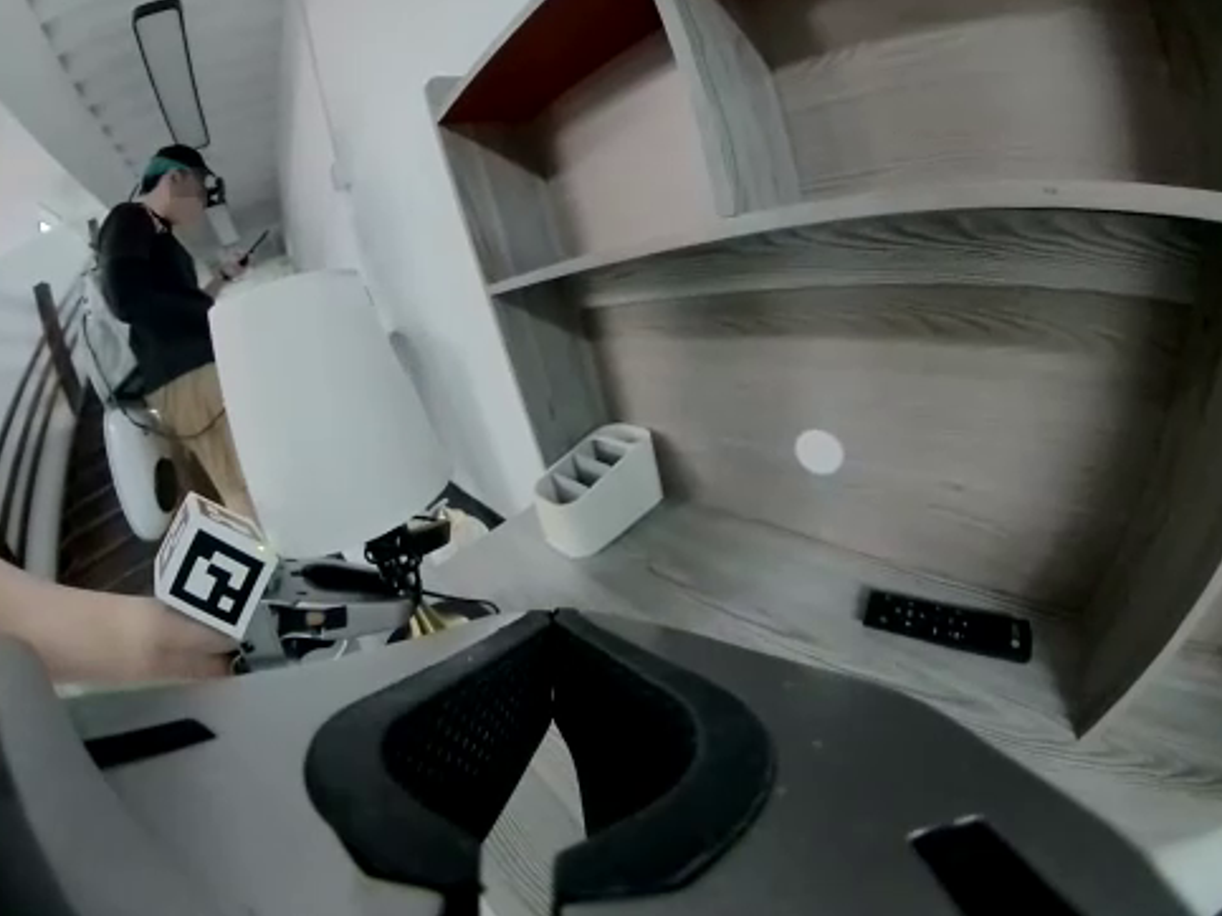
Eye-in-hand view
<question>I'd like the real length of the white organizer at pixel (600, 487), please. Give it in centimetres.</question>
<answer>Roughly 18.4 centimetres at its longest.</answer>
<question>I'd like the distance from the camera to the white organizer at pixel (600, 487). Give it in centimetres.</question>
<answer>About 46.3 centimetres from the camera.</answer>
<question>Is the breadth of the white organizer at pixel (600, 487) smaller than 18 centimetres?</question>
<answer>yes</answer>
